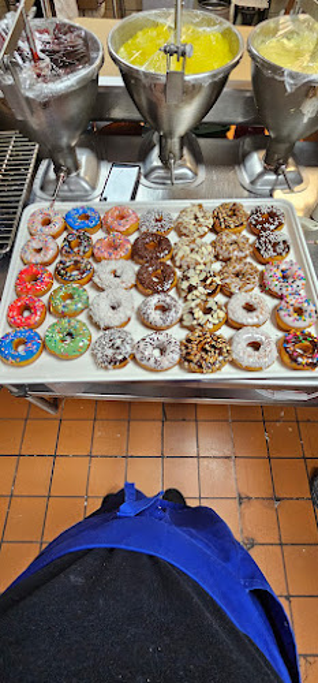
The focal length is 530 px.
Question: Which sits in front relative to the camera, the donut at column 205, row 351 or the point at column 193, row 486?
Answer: the donut at column 205, row 351

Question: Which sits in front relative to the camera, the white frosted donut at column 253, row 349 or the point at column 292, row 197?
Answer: the white frosted donut at column 253, row 349

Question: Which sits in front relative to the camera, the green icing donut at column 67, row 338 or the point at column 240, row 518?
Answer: the green icing donut at column 67, row 338

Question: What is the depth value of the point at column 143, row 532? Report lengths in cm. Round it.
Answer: roughly 60 cm

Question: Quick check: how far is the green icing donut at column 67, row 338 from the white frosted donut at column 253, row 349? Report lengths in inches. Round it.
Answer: roughly 14 in

